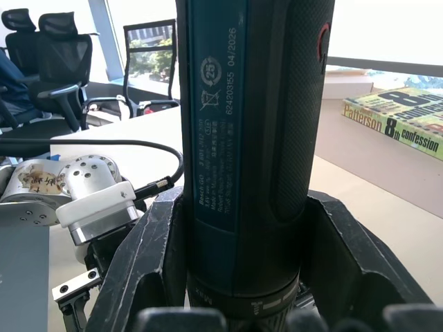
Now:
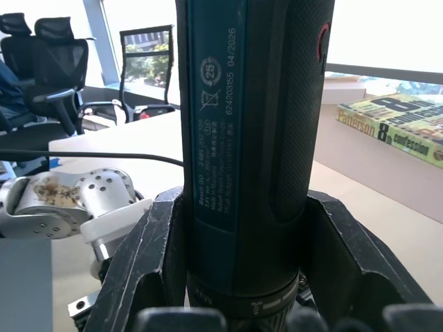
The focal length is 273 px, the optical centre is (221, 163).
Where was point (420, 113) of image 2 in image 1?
[430, 108]
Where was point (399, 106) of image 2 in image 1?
[407, 100]
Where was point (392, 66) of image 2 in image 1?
[401, 59]
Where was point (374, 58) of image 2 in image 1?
[381, 51]
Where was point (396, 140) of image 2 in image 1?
[404, 135]
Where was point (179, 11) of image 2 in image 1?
on the gripper
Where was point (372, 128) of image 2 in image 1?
[379, 123]
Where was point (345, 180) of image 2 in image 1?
[350, 177]
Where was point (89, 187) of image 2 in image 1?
moved
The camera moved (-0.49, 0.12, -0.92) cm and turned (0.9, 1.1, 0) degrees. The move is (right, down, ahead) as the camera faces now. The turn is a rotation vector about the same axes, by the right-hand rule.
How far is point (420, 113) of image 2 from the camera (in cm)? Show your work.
In image 1: (430, 108)
Lens distortion: small
With the camera's turn undone = (430, 108) rotated by (-0.9, -1.1, 0) degrees = (421, 113)
Shift in x = 421 − 420 = 1 px, too small to triangulate
Estimated depth ≈ 50.9 cm
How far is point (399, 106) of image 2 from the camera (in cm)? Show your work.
In image 1: (407, 100)
Lens distortion: small
With the camera's turn undone = (407, 100) rotated by (-0.9, -1.1, 0) degrees = (399, 105)
Shift in y = 105 − 106 = -1 px, too small to triangulate
Estimated depth ≈ 55.5 cm
